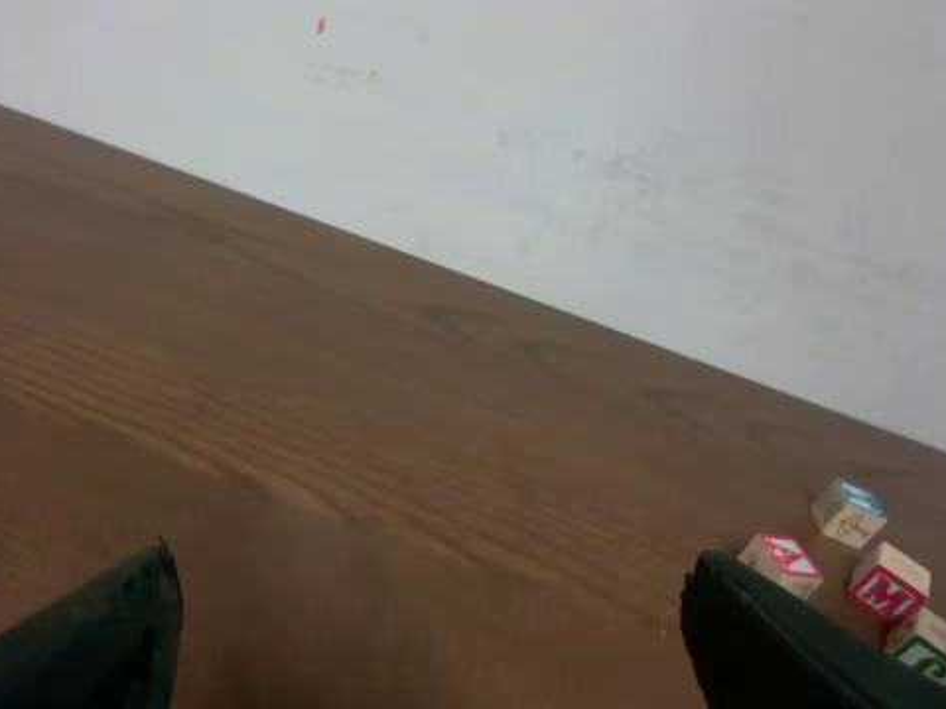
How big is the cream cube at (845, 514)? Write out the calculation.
True size ≈ 4.0 cm
Edge pixels: (826, 534), (868, 492)
Apparent size = √((868 − 826)² + (534 − 492)²) = 59 px
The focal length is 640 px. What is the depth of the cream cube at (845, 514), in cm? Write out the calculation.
Distance = focal length × true size ÷ apparent size = 640 × 4.0 ÷ 59 = 43.4 cm
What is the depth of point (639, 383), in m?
0.55
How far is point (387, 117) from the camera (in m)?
0.55
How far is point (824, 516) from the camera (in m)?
0.45
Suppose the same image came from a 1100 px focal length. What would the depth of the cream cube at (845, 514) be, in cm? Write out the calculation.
Distance = focal length × true size ÷ apparent size = 1100 × 4.0 ÷ 59 = 74.6 cm
